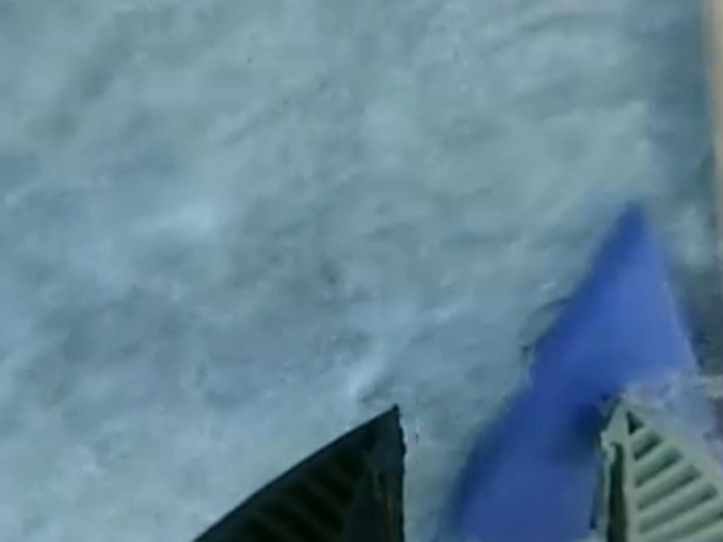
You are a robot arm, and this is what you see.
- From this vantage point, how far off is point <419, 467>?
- 0.136 metres
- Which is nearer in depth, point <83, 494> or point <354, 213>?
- point <354, 213>
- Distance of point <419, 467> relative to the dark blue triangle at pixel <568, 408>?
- 0.025 metres
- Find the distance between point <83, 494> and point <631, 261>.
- 0.083 metres
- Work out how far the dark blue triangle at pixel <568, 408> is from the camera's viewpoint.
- 0.125 metres
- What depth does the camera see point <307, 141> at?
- 0.109 metres
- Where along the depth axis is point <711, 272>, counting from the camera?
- 0.119 metres
